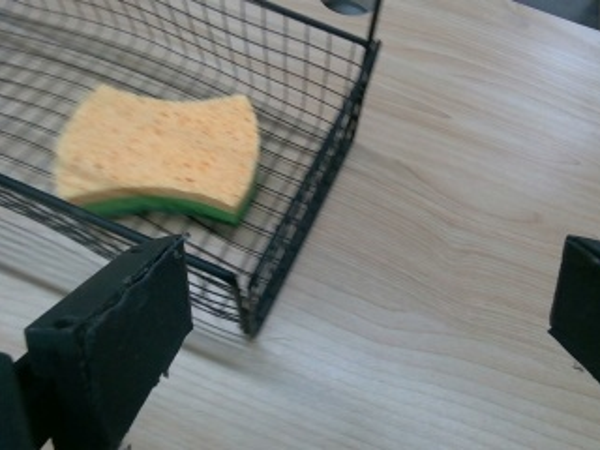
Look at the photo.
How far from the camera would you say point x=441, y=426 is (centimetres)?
Somewhere near 18.6 cm.
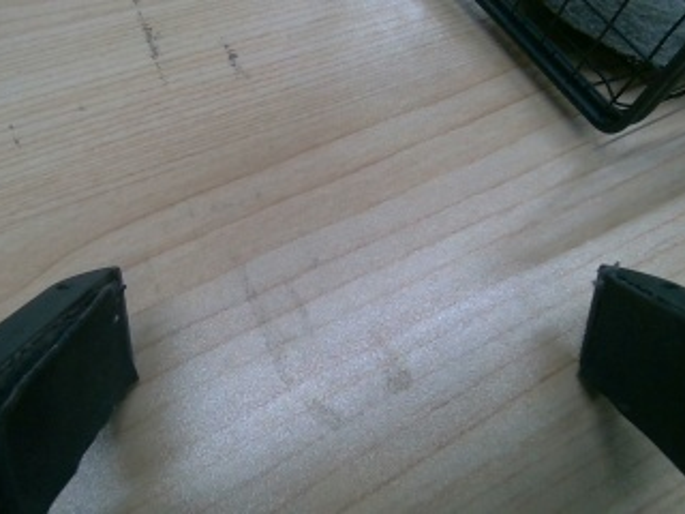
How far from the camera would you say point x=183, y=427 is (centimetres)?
Somewhere near 8.9 cm.
